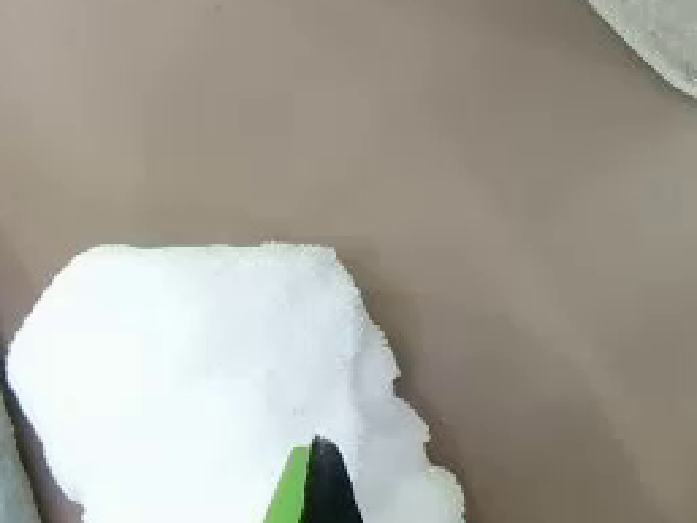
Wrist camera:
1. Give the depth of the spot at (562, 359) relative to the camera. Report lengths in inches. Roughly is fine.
9
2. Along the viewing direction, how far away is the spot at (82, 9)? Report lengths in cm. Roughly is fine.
27
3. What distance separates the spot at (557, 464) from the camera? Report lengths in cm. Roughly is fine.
24
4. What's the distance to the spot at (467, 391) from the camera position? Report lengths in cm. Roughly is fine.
24
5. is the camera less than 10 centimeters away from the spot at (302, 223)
no
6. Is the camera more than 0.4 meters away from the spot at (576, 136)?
no
